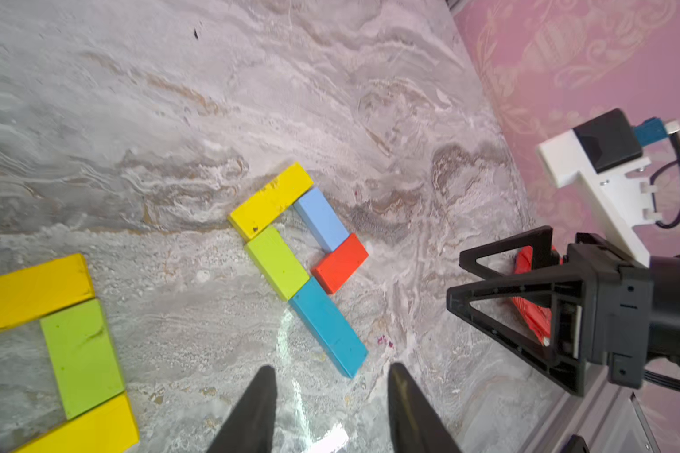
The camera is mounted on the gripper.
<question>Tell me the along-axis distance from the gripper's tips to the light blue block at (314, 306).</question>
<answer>5.7 inches.</answer>
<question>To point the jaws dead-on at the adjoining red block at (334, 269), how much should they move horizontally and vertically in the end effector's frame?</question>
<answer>Right: 0.1 inches, down: 3.8 inches.</answer>
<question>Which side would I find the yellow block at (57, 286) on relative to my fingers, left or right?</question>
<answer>Left.</answer>
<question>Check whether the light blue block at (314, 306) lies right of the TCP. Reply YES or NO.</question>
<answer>NO.</answer>
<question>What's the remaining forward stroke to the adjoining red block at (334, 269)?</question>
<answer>7.0 inches.</answer>
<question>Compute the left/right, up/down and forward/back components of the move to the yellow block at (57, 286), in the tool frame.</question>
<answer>Left: 7.0 inches, down: 1.6 inches, forward: 3.5 inches.</answer>
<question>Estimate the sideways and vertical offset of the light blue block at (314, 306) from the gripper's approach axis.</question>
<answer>Left: 0.7 inches, down: 4.4 inches.</answer>
